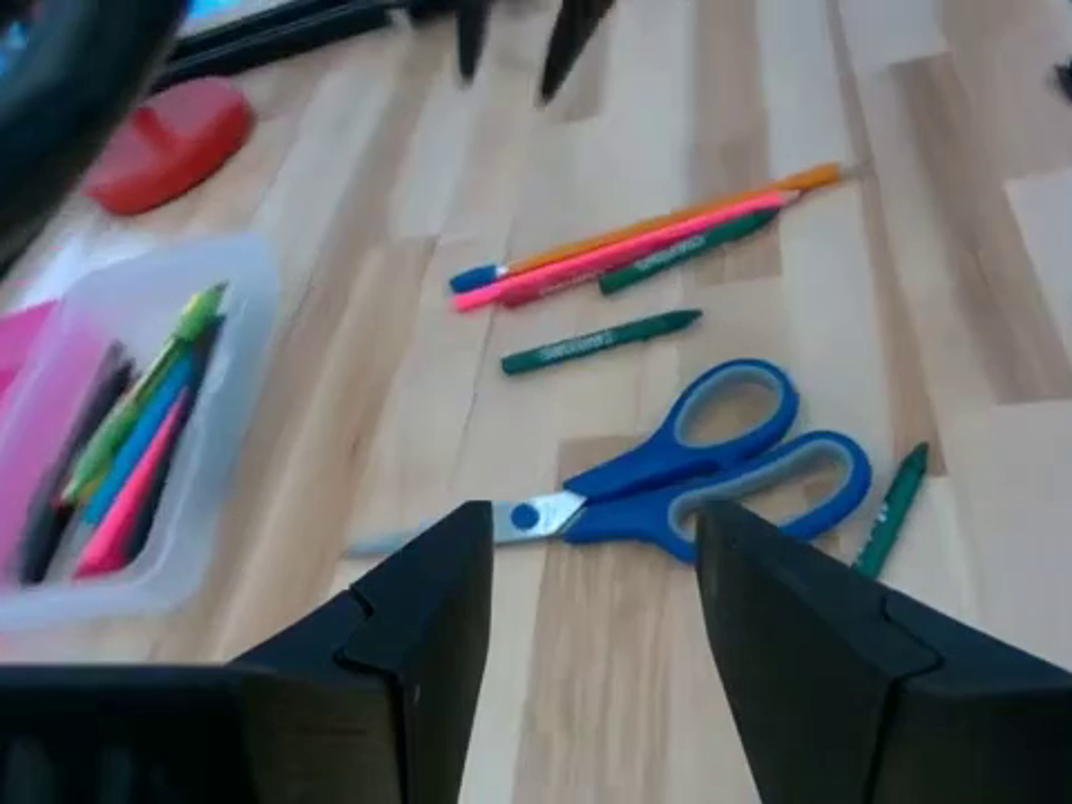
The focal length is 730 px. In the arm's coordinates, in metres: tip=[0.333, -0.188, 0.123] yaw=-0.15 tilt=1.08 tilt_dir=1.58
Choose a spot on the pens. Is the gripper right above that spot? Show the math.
Pens: at (628, 255)
Where the gripper would land: (698, 762)
Offset right in the picture ≈ 0.001 m
Offset up in the picture ≈ 0.216 m
Picture right, in the arm's axes = (cos(yaw), sin(yaw)) = (cos(-0.15), sin(-0.15)) = (0.989, -0.149)
Picture up, in the arm's axes = (-sin(yaw), cos(yaw)) = (0.149, 0.989)
Move = offset right · picture right + offset up · picture up = 0.001 · (0.989, -0.149) + 0.216 · (0.149, 0.989) = (0.033, 0.213) m
New position = tip + move = (0.333, -0.188) + (0.033, 0.213) = (0.366, 0.025) m
Distance to move = √(0.033² + 0.213²) = 0.216 m
Lined up (within 0.02 m)? 0.216 ≥ 0.02, so no
